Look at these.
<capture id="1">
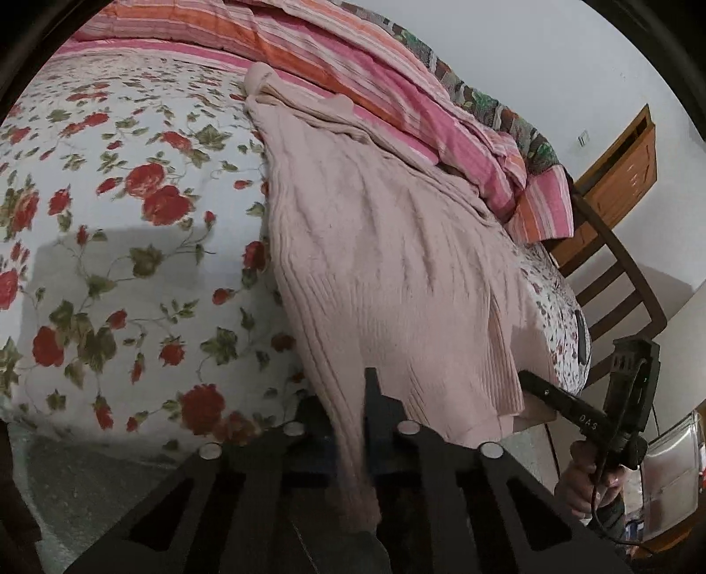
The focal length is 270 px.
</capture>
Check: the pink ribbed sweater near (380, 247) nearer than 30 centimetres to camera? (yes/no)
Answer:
Yes.
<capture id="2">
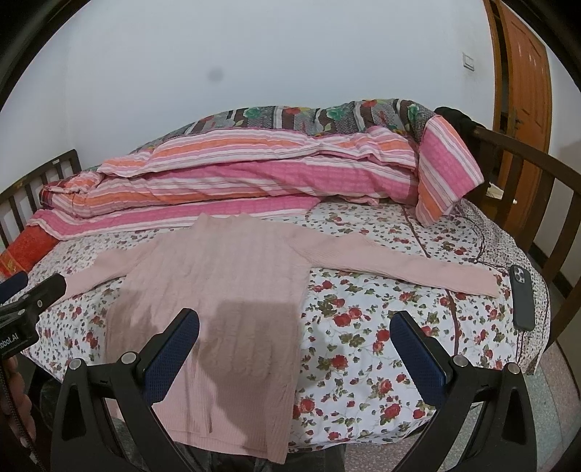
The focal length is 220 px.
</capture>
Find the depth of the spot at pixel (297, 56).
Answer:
57.1 centimetres.
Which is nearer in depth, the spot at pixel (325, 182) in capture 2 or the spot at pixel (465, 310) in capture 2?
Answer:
The spot at pixel (465, 310) in capture 2.
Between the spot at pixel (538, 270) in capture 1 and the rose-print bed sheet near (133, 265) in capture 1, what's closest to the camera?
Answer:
The rose-print bed sheet near (133, 265) in capture 1.
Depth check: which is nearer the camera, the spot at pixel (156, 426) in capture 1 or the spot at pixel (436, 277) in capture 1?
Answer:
The spot at pixel (156, 426) in capture 1.
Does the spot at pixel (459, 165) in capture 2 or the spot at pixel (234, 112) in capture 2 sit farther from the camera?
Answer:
The spot at pixel (234, 112) in capture 2.
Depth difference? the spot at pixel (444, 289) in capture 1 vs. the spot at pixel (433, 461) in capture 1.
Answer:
11.7 centimetres.
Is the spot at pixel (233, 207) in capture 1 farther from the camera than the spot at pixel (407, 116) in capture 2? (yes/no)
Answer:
No.
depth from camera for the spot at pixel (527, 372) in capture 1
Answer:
23.2 centimetres.
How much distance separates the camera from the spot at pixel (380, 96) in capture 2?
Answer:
63.6 centimetres.
